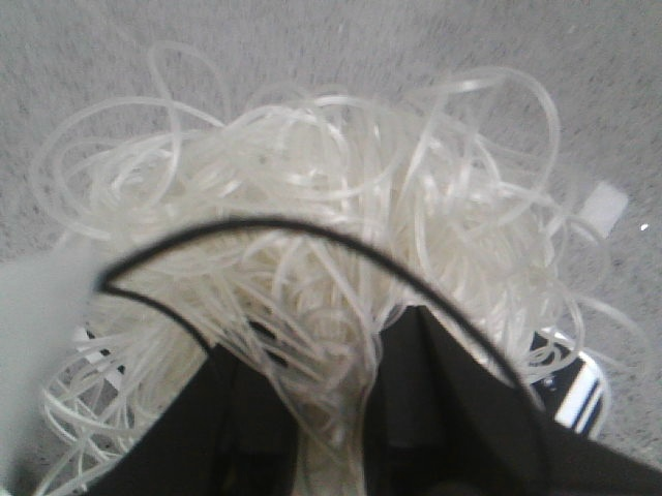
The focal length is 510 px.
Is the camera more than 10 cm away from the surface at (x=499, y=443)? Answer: no
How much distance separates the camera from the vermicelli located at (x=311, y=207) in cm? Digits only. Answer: 12.1
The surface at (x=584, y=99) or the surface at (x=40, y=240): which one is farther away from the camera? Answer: surface at (x=584, y=99)
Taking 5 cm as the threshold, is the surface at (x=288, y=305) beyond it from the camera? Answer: yes
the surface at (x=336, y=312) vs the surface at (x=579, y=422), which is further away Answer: surface at (x=579, y=422)
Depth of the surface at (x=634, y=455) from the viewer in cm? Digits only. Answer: 24.1
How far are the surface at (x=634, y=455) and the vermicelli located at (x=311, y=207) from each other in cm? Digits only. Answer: 22.2
